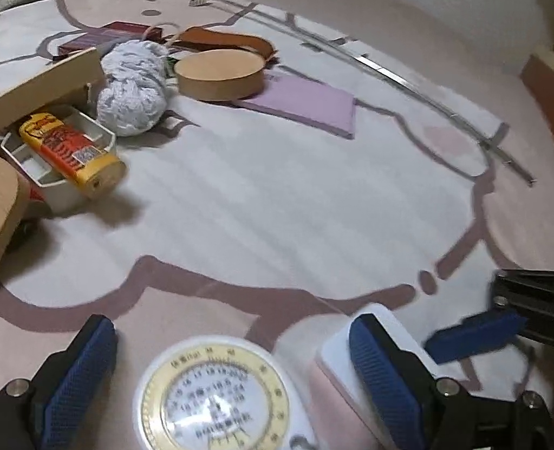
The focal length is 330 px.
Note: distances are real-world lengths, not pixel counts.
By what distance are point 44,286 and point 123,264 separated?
1.42 inches

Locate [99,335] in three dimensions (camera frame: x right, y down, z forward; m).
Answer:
(-0.055, 0.035, 0.090)

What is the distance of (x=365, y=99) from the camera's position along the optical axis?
27.1 centimetres

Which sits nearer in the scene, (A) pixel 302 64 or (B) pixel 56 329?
(B) pixel 56 329

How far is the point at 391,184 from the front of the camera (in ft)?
0.656

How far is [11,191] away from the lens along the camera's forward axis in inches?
3.93

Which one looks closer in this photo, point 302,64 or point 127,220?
point 127,220

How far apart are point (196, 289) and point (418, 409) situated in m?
0.090

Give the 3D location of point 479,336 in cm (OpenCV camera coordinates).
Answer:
(9.7, 5.1, 12.9)

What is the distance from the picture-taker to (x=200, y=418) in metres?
0.088

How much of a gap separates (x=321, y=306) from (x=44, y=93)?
171 mm

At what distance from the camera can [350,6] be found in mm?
585

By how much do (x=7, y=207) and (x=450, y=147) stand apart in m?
0.300

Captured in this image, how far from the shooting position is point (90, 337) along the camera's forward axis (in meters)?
0.087

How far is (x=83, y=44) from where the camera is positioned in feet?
0.662

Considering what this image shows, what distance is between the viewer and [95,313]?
0.108m

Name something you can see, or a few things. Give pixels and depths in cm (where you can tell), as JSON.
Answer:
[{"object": "white open tray", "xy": [54, 183], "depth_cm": 12.1}, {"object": "lilac flat notebook", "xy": [304, 107], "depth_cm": 23.1}, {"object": "round shallow wooden box", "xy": [220, 73], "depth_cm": 21.2}, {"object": "yellow dial ring", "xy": [222, 416]}]

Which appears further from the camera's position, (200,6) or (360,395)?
(200,6)
